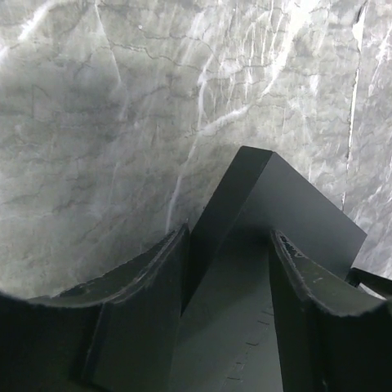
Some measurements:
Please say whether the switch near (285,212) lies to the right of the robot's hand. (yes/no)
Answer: yes
